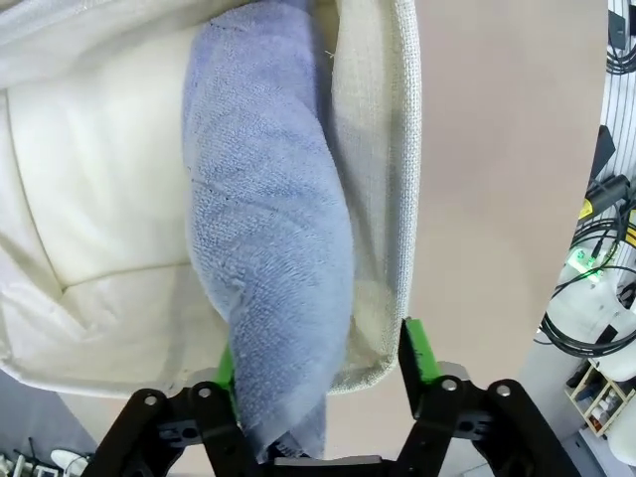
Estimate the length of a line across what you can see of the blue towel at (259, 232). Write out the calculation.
Physical span ≈ 6.6 cm
Opposite edges: (188, 243), (349, 220)
Span in the image = √((349 - 188)² + (243 - 220)²) = 163 px
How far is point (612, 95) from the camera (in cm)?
43.2
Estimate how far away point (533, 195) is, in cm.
32.2
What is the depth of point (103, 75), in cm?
20.3
